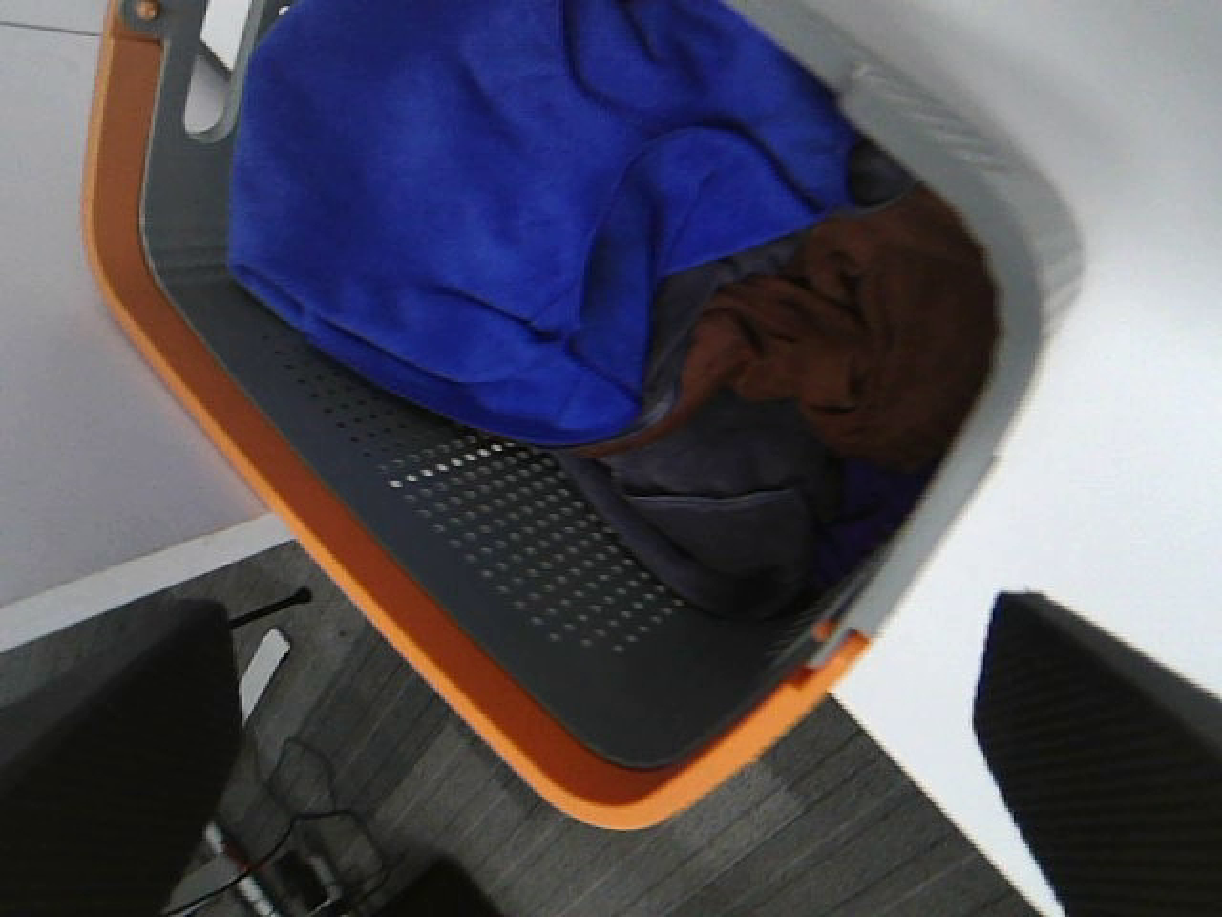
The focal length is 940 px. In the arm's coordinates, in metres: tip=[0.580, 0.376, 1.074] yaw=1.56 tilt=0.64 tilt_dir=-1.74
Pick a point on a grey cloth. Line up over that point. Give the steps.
Grey cloth: at (734, 516)
Where the gripper would land: (1087, 326)
Error right in the picture ≈ -0.111 m
Error up in the picture ≈ -0.086 m
Picture right, in the arm's axes = (cos(yaw), sin(yaw)) = (cos(1.56), sin(1.56)) = (0.011, 1.000)
Picture up, in the arm's axes = (-sin(yaw), cos(yaw)) = (-1.000, 0.011)
Move = error right × picture right + error up × picture up = -0.111 × (0.011, 1.000) + (-0.086) × (-1.000, 0.011) = (0.085, -0.112) m
New position = tip + move = (0.580, 0.376) + (0.085, -0.112) = (0.665, 0.264) m
Distance to move = √(0.085² + (-0.112)²) = 0.141 m
Lined up to begin with (within 0.02 m)? 0.141 ≥ 0.02, so no
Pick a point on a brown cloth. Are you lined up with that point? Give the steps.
Brown cloth: at (869, 325)
Where the gripper would land: (1087, 326)
Error right in the picture ≈ -0.073 m
Error up in the picture ≈ -0.003 m
Picture right, in the arm's axes = (cos(yaw), sin(yaw)) = (cos(1.56), sin(1.56)) = (0.011, 1.000)
Picture up, in the arm's axes = (-sin(yaw), cos(yaw)) = (-1.000, 0.011)
Move = error right × picture right + error up × picture up = -0.073 × (0.011, 1.000) + (-0.003) × (-1.000, 0.011) = (0.002, -0.073) m
New position = tip + move = (0.580, 0.376) + (0.002, -0.073) = (0.582, 0.303) m
Distance to move = √(0.002² + (-0.073)²) = 0.073 m
Lined up (within 0.02 m)? 0.073 ≥ 0.02, so no
